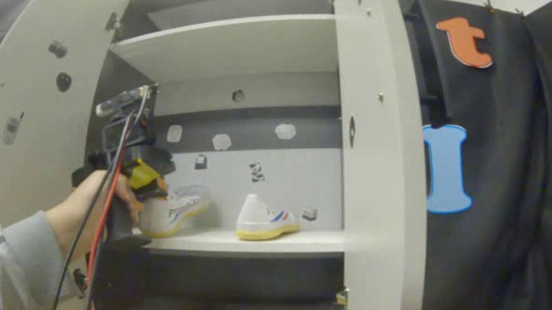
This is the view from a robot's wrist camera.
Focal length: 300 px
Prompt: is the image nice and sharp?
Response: not really, it's a bit soft and grainy, though the main things are still easy to make out.

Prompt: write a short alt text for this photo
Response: a hand-held gripper reaching for one of two white shoes on a cabinet shelf.

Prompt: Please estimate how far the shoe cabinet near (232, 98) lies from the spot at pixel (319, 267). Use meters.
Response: It comes to 0.557 meters.

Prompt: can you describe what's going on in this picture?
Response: a hand is holding a black and yellow gripper device with wires up to a white shoe on a shelf in an open cabinet. another white shoe with a yellowish sole sits nearby on the same shelf. off to the right, an orange letter and a blue letter hang against dark fabric.

